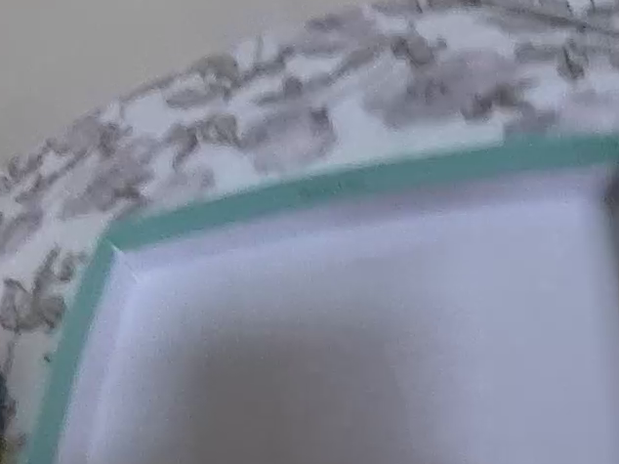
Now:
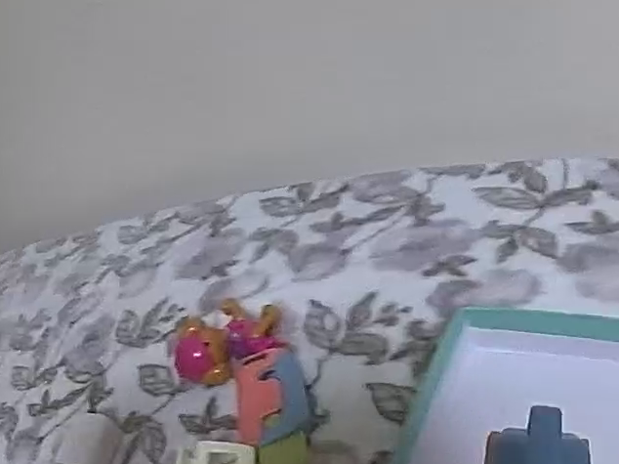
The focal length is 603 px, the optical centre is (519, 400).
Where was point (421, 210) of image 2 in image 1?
[109, 140]
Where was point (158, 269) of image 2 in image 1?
out of view
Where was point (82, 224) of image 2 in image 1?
out of view
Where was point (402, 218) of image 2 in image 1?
[92, 155]
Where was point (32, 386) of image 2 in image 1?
out of view
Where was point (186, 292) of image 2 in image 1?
out of view
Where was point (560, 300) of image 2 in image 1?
[234, 188]
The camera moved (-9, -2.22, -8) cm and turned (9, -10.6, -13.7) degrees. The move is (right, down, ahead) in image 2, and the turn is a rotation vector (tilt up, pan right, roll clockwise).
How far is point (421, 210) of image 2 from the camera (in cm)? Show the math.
Match in image 1: (109, 140)
Lens distortion: too large to triangulate
Depth: about 45.2 cm
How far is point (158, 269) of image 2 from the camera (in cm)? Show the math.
Match in image 1: out of view, so can't triangulate
Depth: about 48.2 cm
